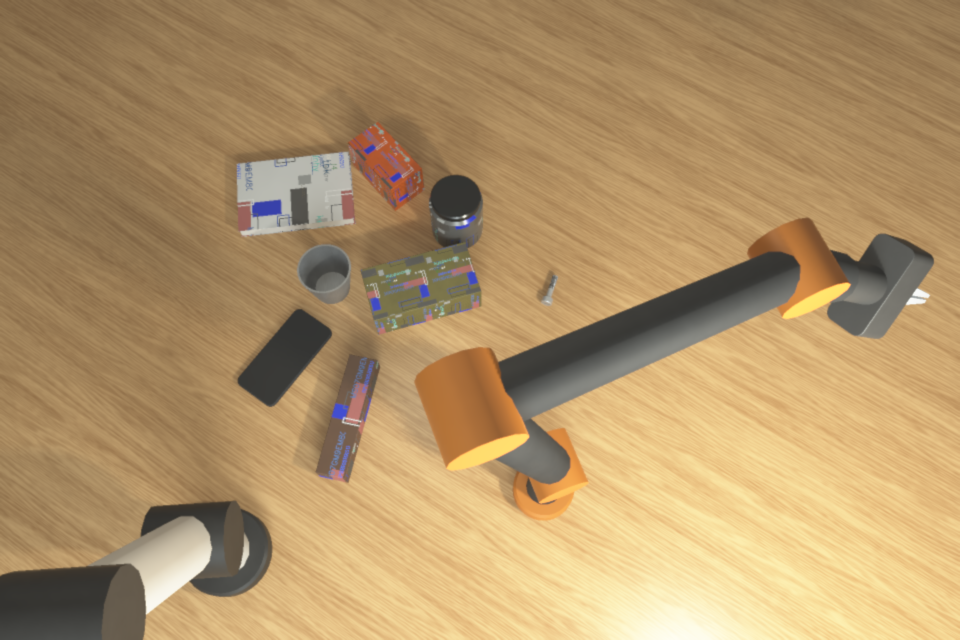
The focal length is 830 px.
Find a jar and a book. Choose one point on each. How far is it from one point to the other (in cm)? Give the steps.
Jar: at (456, 211), depth ≈ 132.4 cm
Book: at (295, 194), depth ≈ 144.4 cm
Difference in the image plane ≈ 28.8 cm
Depth difference = 144.4 - 132.4 = 12.0 cm
Total distance = √(difference in the image plane² + depth difference²) = √(28.8² + 12.0²) = 31.2 cm
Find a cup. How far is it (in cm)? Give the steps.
Position in the image: (325, 273)
Opposite edges: (324, 244), (324, 302)
Span in the image = 302 - 244 = 58 px
Actual span ≈ 9.7 cm
Distance = focal length · actual span / span in the image = 830 · 9.7 / 58 = 138.8 cm
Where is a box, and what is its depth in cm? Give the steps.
Position in the image: (386, 166)
Opposite edges: (358, 135), (415, 196)
Span in the image = √((415 - 358)² + (196 - 135)²) = 83 px
Actual span ≈ 14.1 cm
Distance = focal length · actual span / span in the image = 830 · 14.1 / 83 = 141.0 cm
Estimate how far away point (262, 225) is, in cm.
142.2
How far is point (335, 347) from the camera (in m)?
1.364
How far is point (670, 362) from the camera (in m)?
1.353
